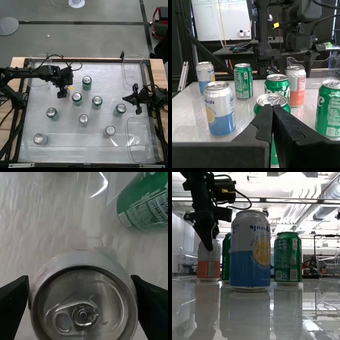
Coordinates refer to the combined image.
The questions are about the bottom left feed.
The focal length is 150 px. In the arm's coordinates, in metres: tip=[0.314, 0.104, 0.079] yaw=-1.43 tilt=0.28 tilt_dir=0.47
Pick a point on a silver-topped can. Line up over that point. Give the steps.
Silver-topped can: pixel (82, 298)
Where the gripper would land: (79, 283)
Error right in the picture: about 0.002 m
Error up in the picture: about -0.005 m
Picture right, in the arm's axes = (cos(yaw), sin(yaw)) = (cos(-1.43), sin(-1.43)) = (0.140, -0.990)
Picture up, in the arm's axes = (-sin(yaw), cos(yaw)) = (0.990, 0.140)
Move = error right * picture right + error up * picture up = 0.002 * (0.140, -0.990) + (-0.005) * (0.990, 0.140) = (-0.005, -0.003) m
New position = tip + move = (0.314, 0.104) + (-0.005, -0.003) = (0.309, 0.101) m
Length of the move = sqrt((-0.005)^2 + (-0.003)^2) = 0.006 m
Lined up before moving (within 0.02 m)? 0.006 < 0.02, so yes
